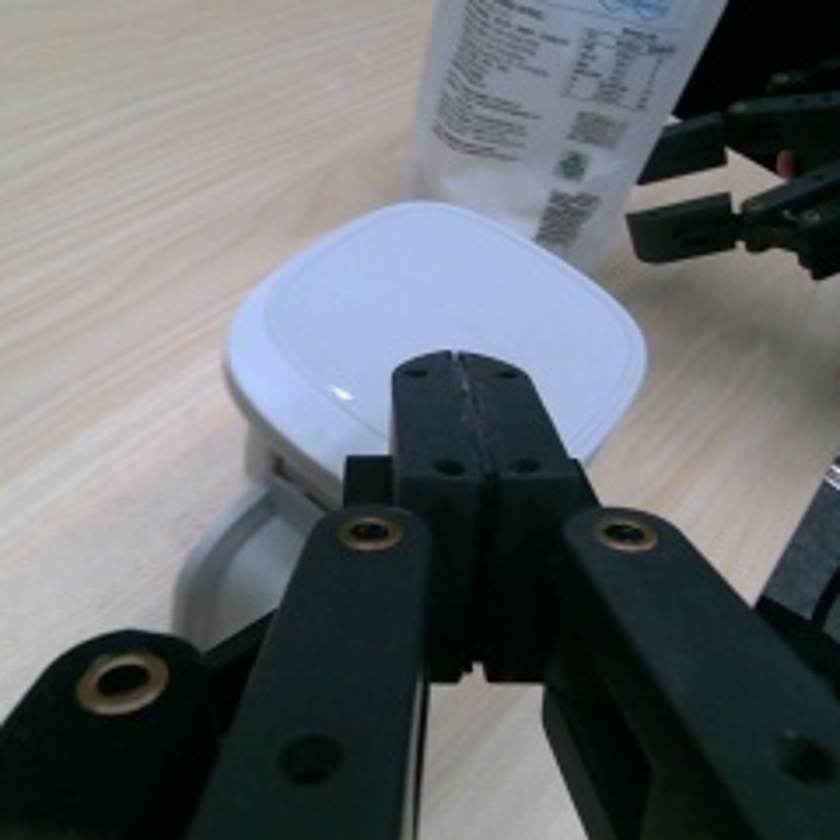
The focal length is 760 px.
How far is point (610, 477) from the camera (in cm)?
29.7
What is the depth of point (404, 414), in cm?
10.1
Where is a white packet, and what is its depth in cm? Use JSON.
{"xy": [554, 75], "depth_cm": 29.0}
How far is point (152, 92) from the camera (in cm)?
39.5
